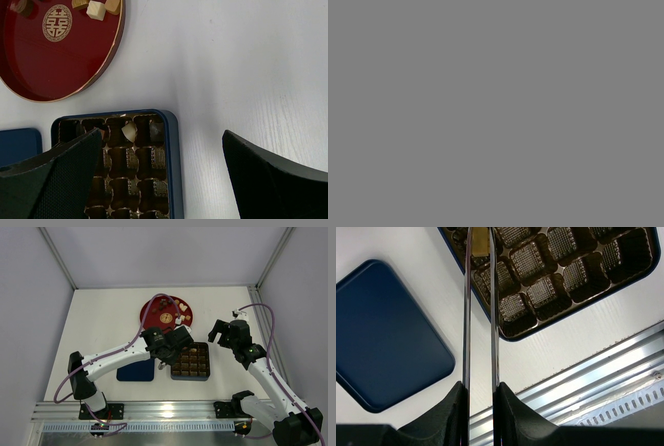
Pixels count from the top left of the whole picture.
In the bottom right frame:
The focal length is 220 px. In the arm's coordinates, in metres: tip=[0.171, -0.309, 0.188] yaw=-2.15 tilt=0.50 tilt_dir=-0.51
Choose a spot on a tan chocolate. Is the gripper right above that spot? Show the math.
Tan chocolate: at (480, 245)
Spot straight below the gripper: (486, 328)
Error right in the picture ~ -0.002 m
Error up in the picture ~ 0.088 m
Picture right, in the arm's axes = (cos(yaw), sin(yaw)) = (cos(-2.15), sin(-2.15)) = (-0.547, -0.837)
Picture up, in the arm's axes = (-sin(yaw), cos(yaw)) = (0.837, -0.547)
Move = error right * picture right + error up * picture up = -0.002 * (-0.547, -0.837) + 0.088 * (0.837, -0.547) = (0.075, -0.046) m
New position = tip + move = (0.171, -0.309) + (0.075, -0.046) = (0.246, -0.355) m
Length of the move = sqrt(0.075**2 + (-0.046)**2) = 0.088 m
Lined up (within 0.02 m)? 0.088 >= 0.02, so no
